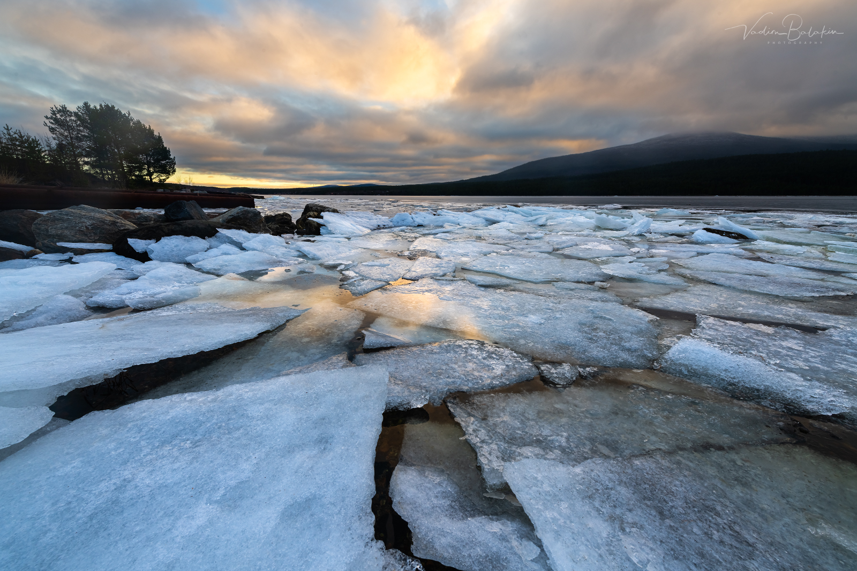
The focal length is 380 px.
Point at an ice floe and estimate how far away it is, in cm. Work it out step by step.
Position in the image: (446, 371)
Edges: (358, 364), (532, 365)
Span in the image = √((532 − 358)² + (365 − 364)²) = 174 px
True span ≈ 103.9 cm
Distance = focal length × true span ÷ span in the image = 380 × 103.9 ÷ 174 = 226.9 cm
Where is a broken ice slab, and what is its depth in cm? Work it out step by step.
Position in the image: (606, 421)
Edges: (462, 426), (786, 416)
Span in the image = √((786 − 462)² + (426 − 416)²) = 324 px
True span ≈ 164.3 cm
Distance = focal length × true span ÷ span in the image = 380 × 164.3 ÷ 324 = 192.7 cm
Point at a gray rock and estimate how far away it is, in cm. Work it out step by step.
Position in the image: (78, 228)
Edges: (32, 232), (135, 226)
Span in the image = √((135 − 32)² + (232 − 226)²) = 103 px
True span ≈ 125.9 cm
Distance = focal length × true span ÷ span in the image = 380 × 125.9 ÷ 103 = 464.5 cm
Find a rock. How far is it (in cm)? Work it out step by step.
Position in the image: (164, 232)
Edges: (113, 246), (239, 228)
Span in the image = √((239 − 113)² + (246 − 228)²) = 127 px
True span ≈ 160.5 cm
Distance = focal length × true span ÷ span in the image = 380 × 160.5 ÷ 127 = 480.2 cm
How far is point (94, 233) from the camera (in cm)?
464.1
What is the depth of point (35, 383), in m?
1.941
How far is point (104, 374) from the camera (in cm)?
204.8
